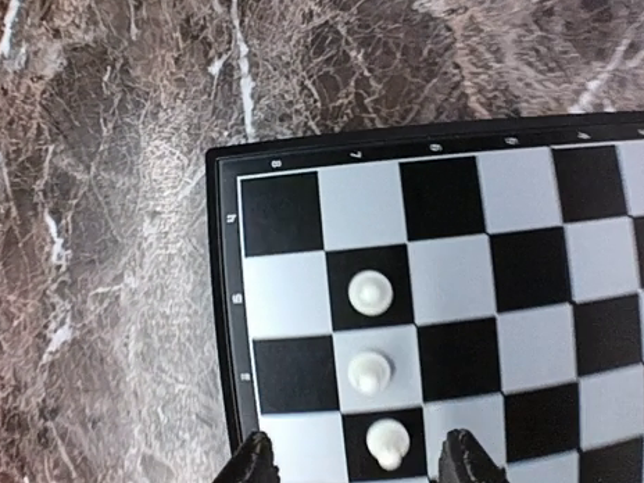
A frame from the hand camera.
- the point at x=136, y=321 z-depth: 20.5 cm
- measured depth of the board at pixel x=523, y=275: 17.2 cm
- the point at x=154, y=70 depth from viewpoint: 21.4 cm
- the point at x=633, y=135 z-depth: 17.1 cm
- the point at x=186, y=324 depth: 20.2 cm
